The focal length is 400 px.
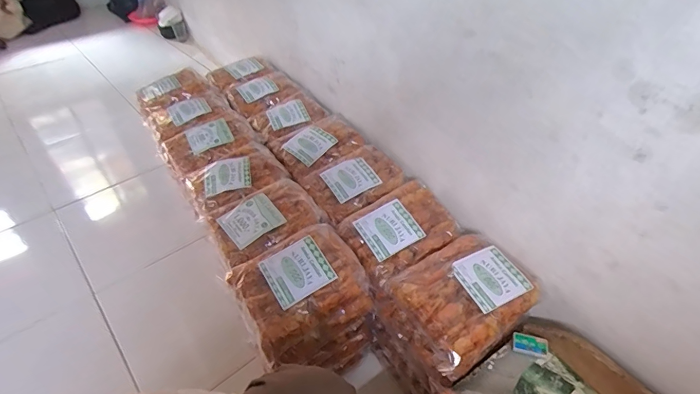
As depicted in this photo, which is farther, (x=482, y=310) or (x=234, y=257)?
(x=234, y=257)

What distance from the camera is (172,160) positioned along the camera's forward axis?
3.114 feet

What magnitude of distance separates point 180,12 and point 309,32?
4.685 feet

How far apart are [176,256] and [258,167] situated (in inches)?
14.64

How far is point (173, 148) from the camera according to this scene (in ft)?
3.187

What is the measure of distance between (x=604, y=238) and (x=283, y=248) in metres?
0.475

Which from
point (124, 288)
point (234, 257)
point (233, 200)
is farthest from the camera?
point (124, 288)

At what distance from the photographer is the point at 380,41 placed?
79.4cm

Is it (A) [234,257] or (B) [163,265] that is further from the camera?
(B) [163,265]

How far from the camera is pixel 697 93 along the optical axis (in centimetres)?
38.7

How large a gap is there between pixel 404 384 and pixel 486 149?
0.457 m

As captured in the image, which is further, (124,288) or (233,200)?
(124,288)

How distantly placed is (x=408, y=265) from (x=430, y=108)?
0.287 m

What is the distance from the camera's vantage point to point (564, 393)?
0.592 m

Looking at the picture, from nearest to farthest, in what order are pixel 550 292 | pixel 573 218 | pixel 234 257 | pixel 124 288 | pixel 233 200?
1. pixel 573 218
2. pixel 550 292
3. pixel 234 257
4. pixel 233 200
5. pixel 124 288

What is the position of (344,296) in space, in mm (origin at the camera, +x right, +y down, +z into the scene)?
(-9, 159, 632)

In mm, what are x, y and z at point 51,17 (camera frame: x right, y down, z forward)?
(-1615, -969, 2144)

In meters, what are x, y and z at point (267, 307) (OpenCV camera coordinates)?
(-0.129, 0.173, 0.621)

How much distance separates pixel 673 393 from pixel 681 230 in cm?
23.7

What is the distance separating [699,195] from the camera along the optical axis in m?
0.417

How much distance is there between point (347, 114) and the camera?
100.0cm

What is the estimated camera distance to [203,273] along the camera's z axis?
1.055 meters

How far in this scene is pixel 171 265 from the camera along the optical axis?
103.1 centimetres
